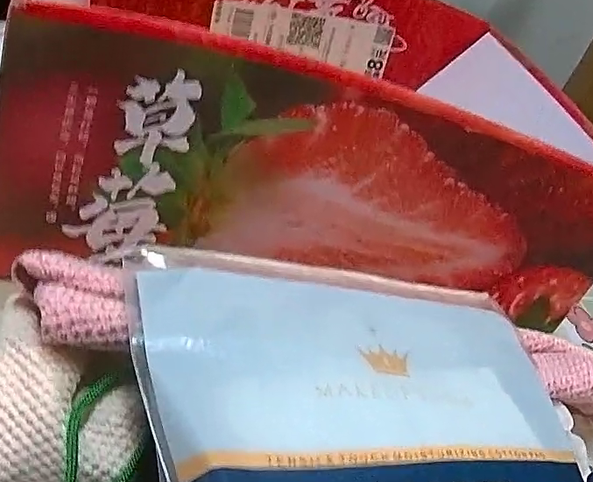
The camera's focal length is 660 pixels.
Question: Where in the image can you see a cream knitted cloth?
Answer: [52, 407]

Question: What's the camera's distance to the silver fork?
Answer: no silver fork visible

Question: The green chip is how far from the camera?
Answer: green chip not found

Question: How far off is the surface at [582, 105] from whoever took this picture?
Answer: 0.791 metres

